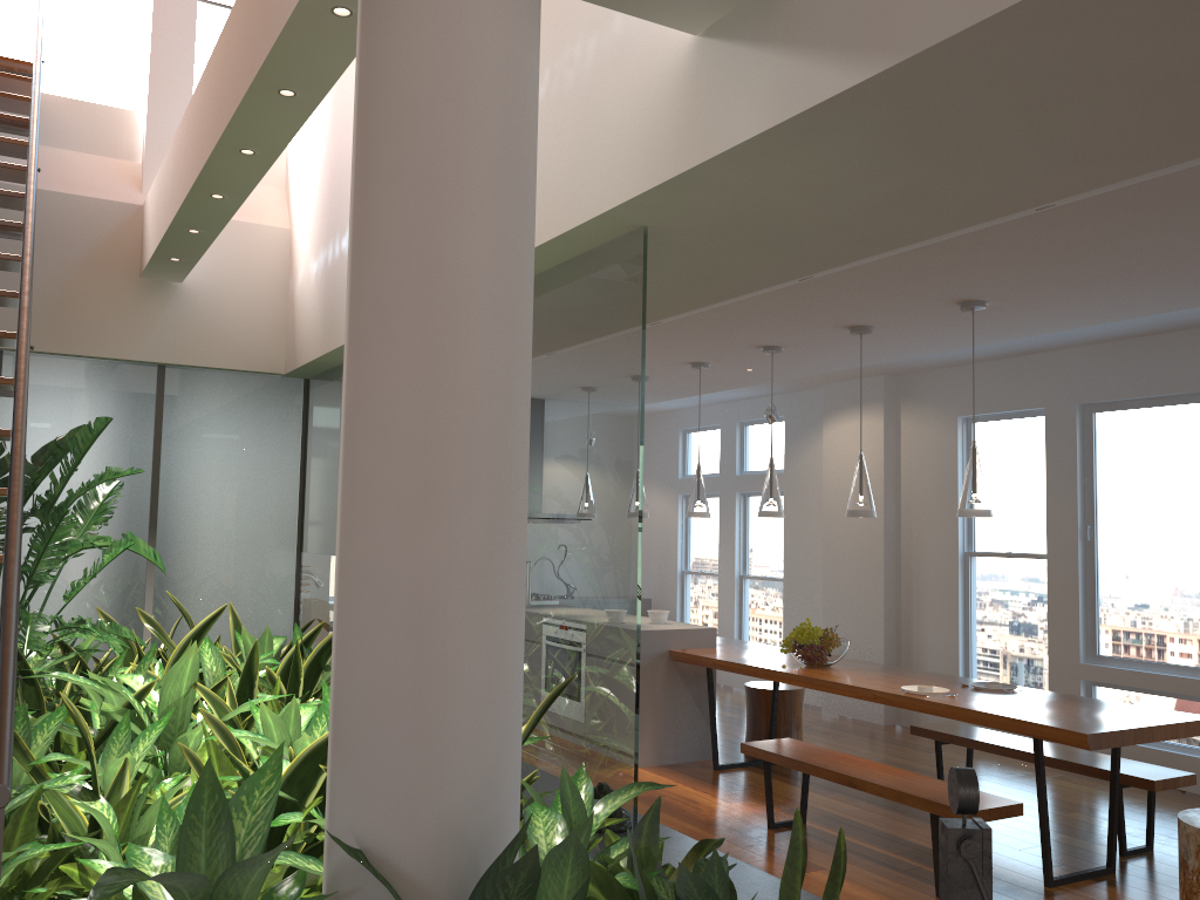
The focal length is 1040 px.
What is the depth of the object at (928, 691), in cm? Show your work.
Opposite edges: (901, 688), (950, 693)
Actual size: about 23.5 cm
Size in the image = sqrt((950 - 901)^2 + (693 - 688)^2) = 49 px
Depth = focal length * actual size / size in the image = 1040 * 23.5 / 49 = 498.8 cm
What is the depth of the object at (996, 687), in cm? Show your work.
Opposite edges: (969, 685), (1016, 688)
Actual size: about 23.1 cm
Size in the image = sqrt((1016 - 969)^2 + (688 - 685)^2) = 47 px
Depth = focal length * actual size / size in the image = 1040 * 23.1 / 47 = 511.1 cm
